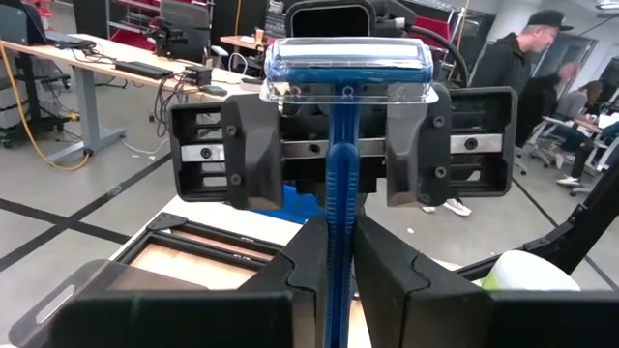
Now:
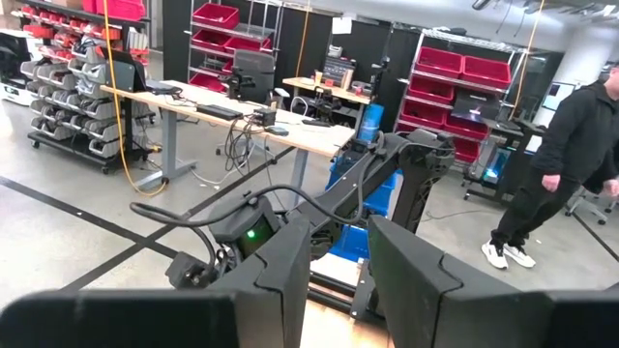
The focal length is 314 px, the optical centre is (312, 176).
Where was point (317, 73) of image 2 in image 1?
[258, 31]
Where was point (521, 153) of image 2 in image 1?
hidden
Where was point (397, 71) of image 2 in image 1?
hidden
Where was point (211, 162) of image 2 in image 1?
[143, 130]
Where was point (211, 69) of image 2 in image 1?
[136, 25]
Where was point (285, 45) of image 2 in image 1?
[221, 0]
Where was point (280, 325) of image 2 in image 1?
on the gripper
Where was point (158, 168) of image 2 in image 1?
[78, 139]
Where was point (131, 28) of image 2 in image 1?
out of view
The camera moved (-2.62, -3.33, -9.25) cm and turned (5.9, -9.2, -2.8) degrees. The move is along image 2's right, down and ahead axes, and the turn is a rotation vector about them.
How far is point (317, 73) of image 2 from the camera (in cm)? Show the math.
In image 1: (258, 31)
Lens distortion: small
Without the rotation = (258, 31) rotated by (-5.9, 9.2, 2.8) degrees = (316, 69)
Shift in y = 69 − 73 = -4 px, too small to triangulate
Estimated depth ≈ 405.4 cm
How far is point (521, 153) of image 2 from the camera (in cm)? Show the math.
In image 1: hidden, so can't triangulate
Estimated depth ≈ 346.3 cm
